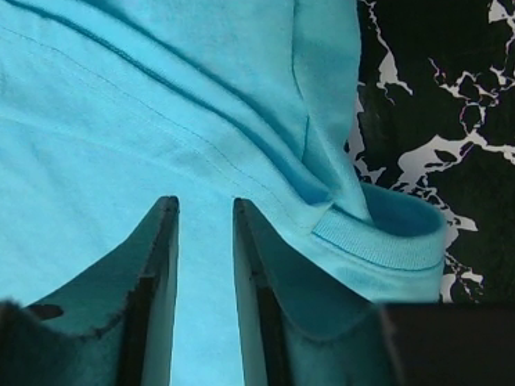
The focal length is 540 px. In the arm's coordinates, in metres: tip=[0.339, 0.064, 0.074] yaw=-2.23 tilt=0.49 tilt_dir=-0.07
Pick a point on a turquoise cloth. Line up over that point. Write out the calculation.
Turquoise cloth: at (49, 17)
Where the gripper would land: (246, 130)
Error right in the picture ≈ -0.072 m
Error up in the picture ≈ 0.037 m
Picture right, in the arm's axes = (cos(yaw), sin(yaw)) = (cos(-2.23), sin(-2.23)) = (-0.612, -0.790)
Picture up, in the arm's axes = (-sin(yaw), cos(yaw)) = (0.790, -0.612)
Move = error right × picture right + error up × picture up = -0.072 × (-0.612, -0.790) + 0.037 × (0.790, -0.612) = (0.073, 0.034) m
New position = tip + move = (0.339, 0.064) + (0.073, 0.034) = (0.412, 0.098) m
Length of the move = √(0.073² + 0.034²) = 0.081 m
Lined up before moving (within 0.02 m)? 0.081 ≥ 0.02, so no
